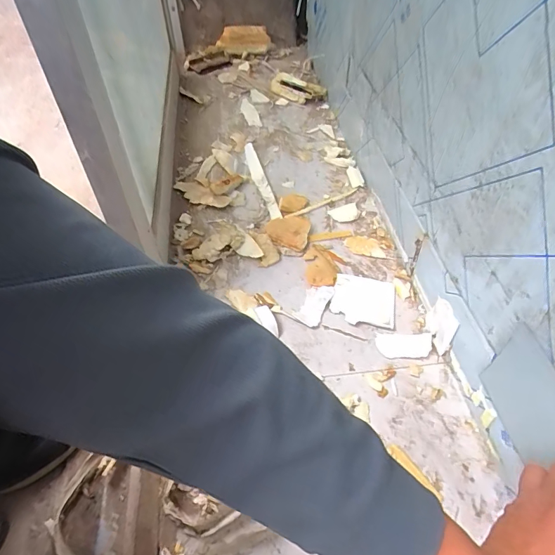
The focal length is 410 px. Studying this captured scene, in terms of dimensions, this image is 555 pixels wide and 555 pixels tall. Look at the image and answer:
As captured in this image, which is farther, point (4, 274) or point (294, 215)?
point (294, 215)

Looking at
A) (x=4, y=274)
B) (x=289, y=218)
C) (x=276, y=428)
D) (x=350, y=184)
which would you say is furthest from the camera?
(x=350, y=184)

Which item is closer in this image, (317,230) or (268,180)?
(317,230)

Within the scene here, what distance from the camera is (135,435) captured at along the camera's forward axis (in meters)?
0.208

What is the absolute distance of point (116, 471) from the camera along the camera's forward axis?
473 millimetres

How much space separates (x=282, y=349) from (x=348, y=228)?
0.558m

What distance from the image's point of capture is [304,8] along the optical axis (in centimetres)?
150.2

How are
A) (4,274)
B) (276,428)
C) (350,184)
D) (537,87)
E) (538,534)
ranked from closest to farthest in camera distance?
(4,274)
(276,428)
(538,534)
(537,87)
(350,184)

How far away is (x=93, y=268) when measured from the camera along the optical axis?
7.23 inches

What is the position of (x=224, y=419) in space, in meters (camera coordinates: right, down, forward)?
(-0.027, 0.073, 0.210)

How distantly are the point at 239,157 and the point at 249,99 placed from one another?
37.6cm

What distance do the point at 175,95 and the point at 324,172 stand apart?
0.543 m

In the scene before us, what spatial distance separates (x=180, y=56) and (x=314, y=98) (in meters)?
0.532

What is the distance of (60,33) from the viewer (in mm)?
337

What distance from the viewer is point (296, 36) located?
156.5 cm

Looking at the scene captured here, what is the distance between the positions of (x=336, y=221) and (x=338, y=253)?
8.8 cm

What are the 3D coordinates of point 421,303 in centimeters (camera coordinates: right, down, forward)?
(22.8, 4.0, 63.9)

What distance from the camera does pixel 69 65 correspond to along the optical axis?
1.158 ft

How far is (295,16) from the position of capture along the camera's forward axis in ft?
5.015

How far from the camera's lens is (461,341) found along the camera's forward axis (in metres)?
0.533

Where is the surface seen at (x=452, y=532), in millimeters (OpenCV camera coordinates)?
(110, 162, 257)

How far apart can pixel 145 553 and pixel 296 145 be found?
2.827 feet
